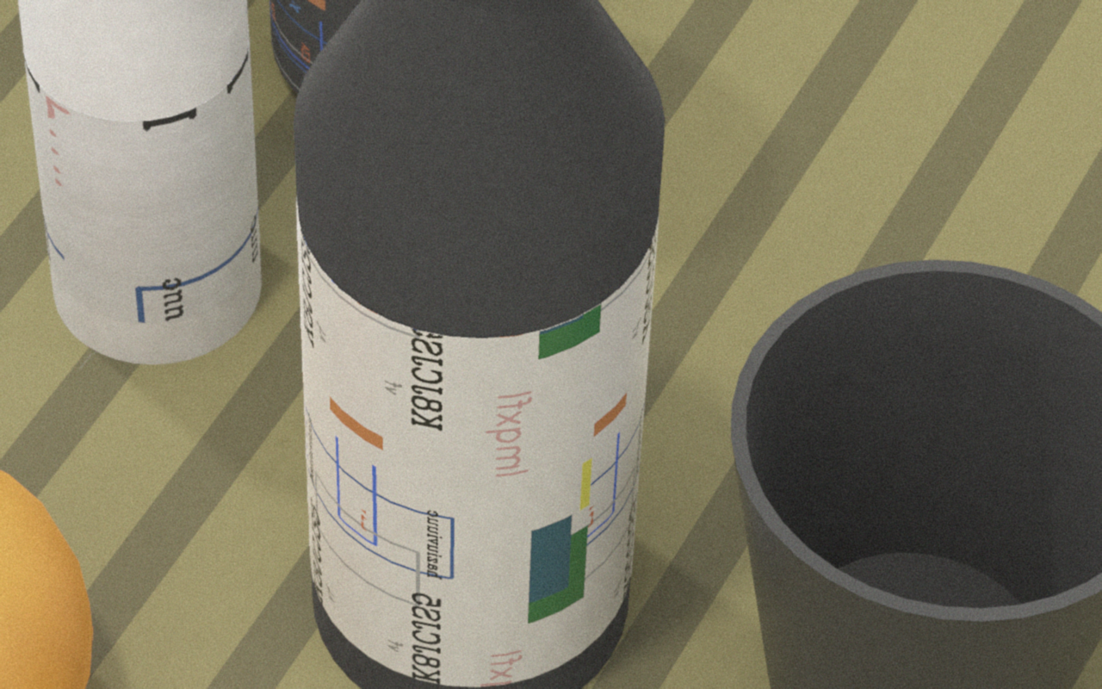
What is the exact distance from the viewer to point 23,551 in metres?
0.728

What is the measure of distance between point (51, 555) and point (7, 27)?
0.212 metres

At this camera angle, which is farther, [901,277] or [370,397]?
[901,277]

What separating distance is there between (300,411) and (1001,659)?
0.626ft

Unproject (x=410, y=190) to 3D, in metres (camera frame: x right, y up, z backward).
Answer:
(-0.025, 0.027, -0.660)

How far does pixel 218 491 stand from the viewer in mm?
819

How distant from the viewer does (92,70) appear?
767 millimetres

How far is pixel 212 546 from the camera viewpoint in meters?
0.810

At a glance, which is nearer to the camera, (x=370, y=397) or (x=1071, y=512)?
(x=370, y=397)

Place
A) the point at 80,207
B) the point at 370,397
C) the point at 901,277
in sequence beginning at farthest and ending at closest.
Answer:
the point at 80,207
the point at 901,277
the point at 370,397

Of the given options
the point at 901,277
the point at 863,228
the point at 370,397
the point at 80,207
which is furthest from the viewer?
the point at 863,228

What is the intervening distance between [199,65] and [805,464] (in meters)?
0.152

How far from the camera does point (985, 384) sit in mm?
773

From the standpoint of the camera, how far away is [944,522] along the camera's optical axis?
2.629ft

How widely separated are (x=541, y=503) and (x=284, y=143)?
0.618 ft

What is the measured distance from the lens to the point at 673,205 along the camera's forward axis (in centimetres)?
87.5

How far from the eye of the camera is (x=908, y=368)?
77.2 cm

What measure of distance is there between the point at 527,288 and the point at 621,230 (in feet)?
0.068

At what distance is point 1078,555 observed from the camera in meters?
0.775

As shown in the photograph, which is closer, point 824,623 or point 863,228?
point 824,623

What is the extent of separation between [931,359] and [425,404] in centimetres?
12.7

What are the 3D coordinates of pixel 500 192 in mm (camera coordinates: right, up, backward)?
(-9, 27, -658)

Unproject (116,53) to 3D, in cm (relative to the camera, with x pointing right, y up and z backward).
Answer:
(-9.0, 6.0, -76.4)
